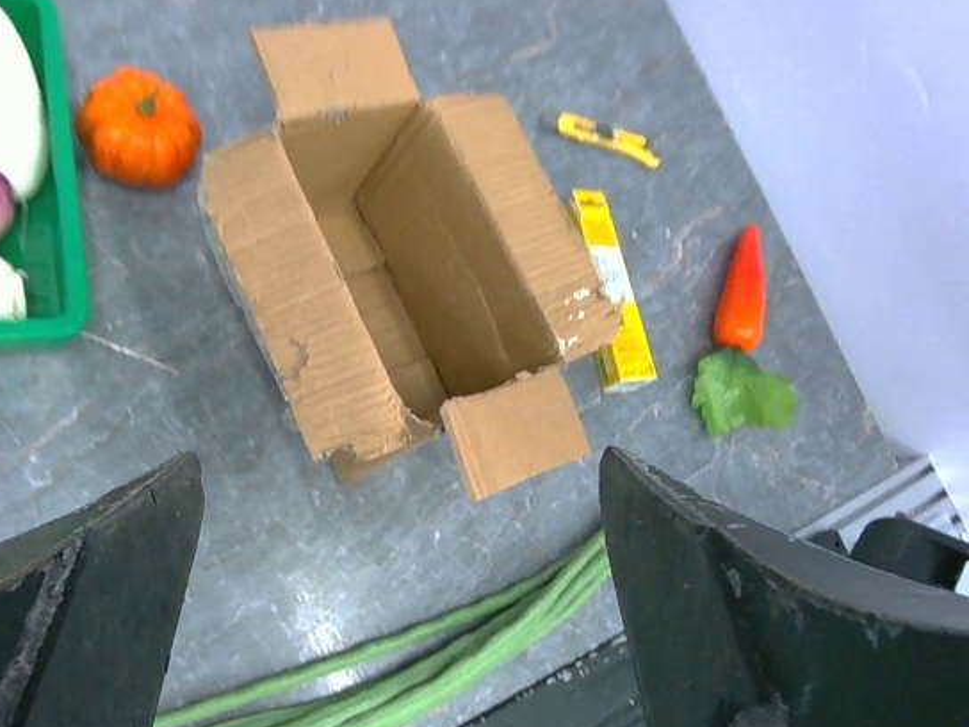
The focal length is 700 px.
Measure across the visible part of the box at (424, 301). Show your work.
Physical size ≈ 30.1 cm
Edges: (293, 26), (512, 484)
Size in pixels = √((512 − 293)² + (484 − 26)²) = 508 px
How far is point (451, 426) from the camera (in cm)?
37.4
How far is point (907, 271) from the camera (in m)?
0.748
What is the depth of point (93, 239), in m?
0.478
